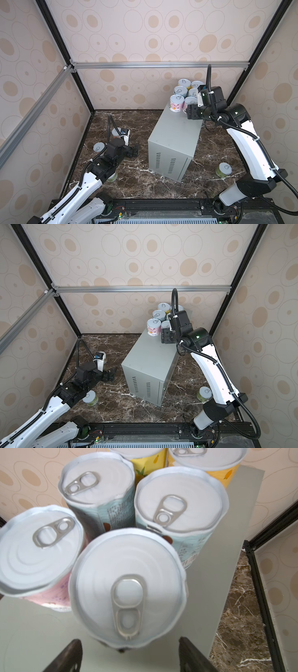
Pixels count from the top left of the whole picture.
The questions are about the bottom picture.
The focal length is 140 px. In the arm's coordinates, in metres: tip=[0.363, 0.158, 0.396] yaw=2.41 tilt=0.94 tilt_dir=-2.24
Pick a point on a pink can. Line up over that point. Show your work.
Pink can: at (35, 551)
Where the gripper would land: (128, 645)
Gap right in the image: about -0.069 m
Gap up in the image: about 0.060 m
Image right, in the arm's axes = (cos(yaw), sin(yaw)) = (cos(2.41), sin(2.41)) = (-0.744, 0.668)
Image up, in the arm's axes = (-sin(yaw), cos(yaw)) = (-0.668, -0.744)
Move = gap right * image right + gap up * image up = -0.069 * (-0.744, 0.668) + 0.060 * (-0.668, -0.744) = (0.011, -0.091) m
Goal = tip + move = (0.363, 0.158) + (0.011, -0.091) = (0.374, 0.067) m
Distance to move = sqrt(0.011^2 + (-0.091)^2) = 0.092 m
Lined up to begin with (within 0.02 m)? 0.092 >= 0.02, so no
